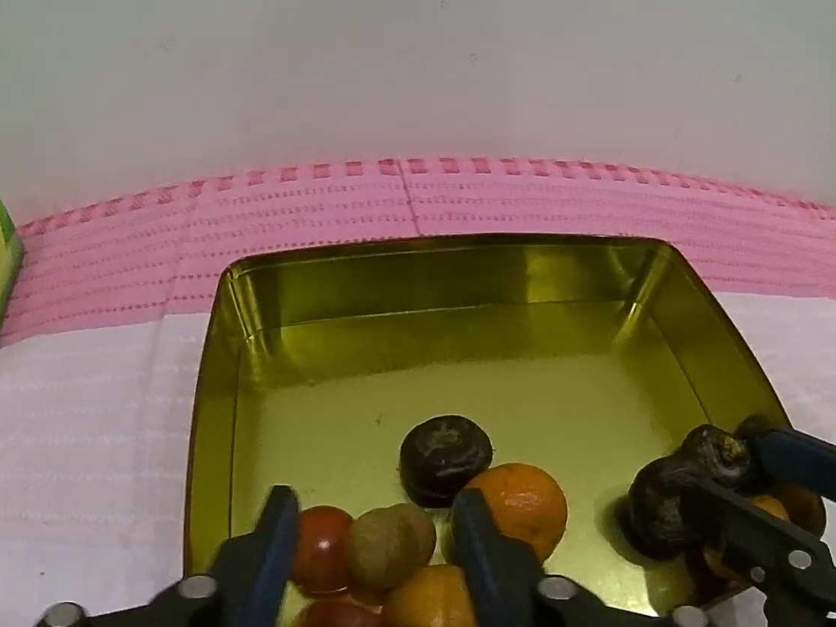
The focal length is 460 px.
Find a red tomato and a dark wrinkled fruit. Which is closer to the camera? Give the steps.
Red tomato: pixel (323, 546), depth ≈ 14.3 cm
Dark wrinkled fruit: pixel (443, 459), depth ≈ 16.5 cm
Comparison: 14.3 < 16.5
Closer to the camera: red tomato
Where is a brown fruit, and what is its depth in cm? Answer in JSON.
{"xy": [392, 543], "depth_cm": 12.9}
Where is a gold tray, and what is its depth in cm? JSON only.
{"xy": [446, 290], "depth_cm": 23.0}
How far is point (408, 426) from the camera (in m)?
0.202
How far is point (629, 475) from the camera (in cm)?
18.1
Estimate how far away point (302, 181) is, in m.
0.326
